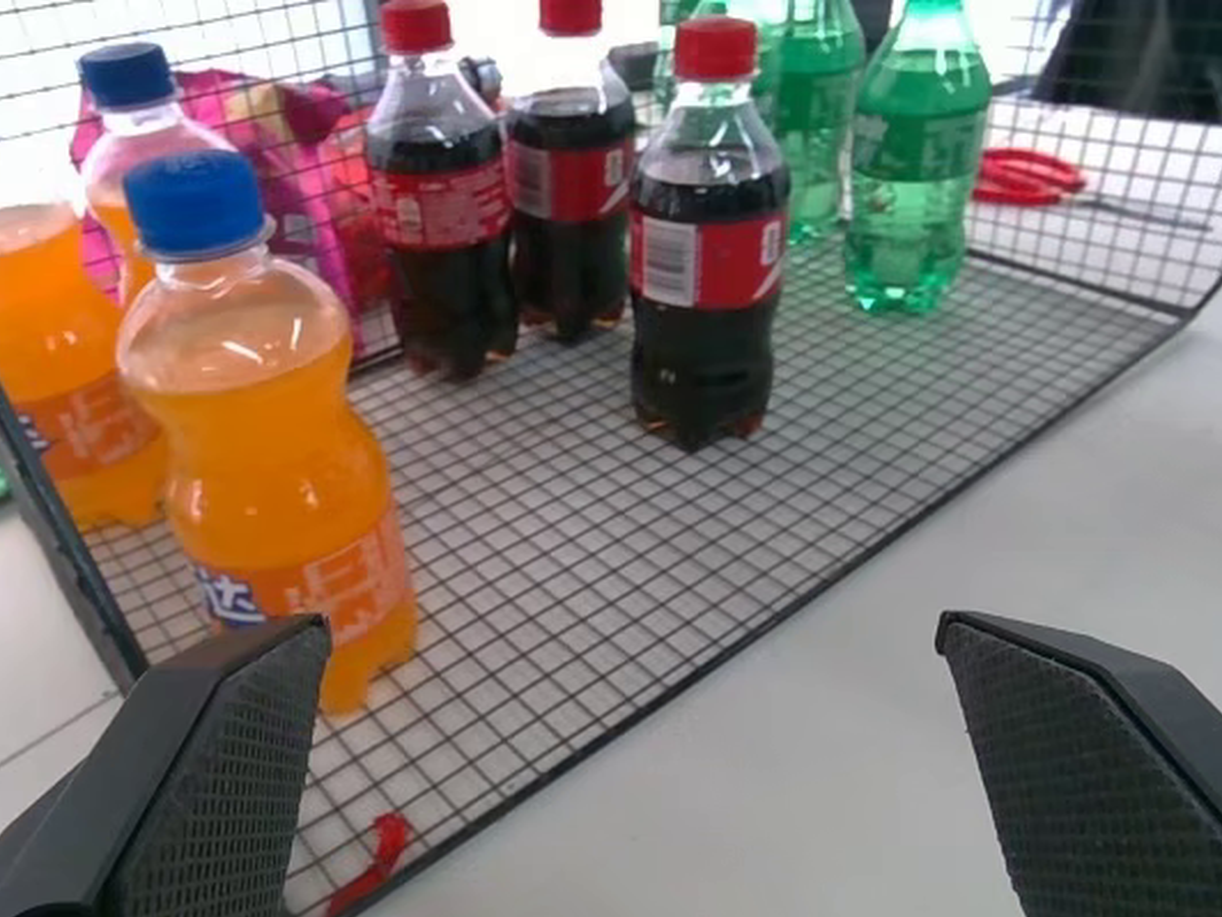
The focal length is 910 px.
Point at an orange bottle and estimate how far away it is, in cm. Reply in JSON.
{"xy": [265, 458], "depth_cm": 23.4}
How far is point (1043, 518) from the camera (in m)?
0.334
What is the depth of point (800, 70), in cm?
47.4
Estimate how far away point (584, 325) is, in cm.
46.3
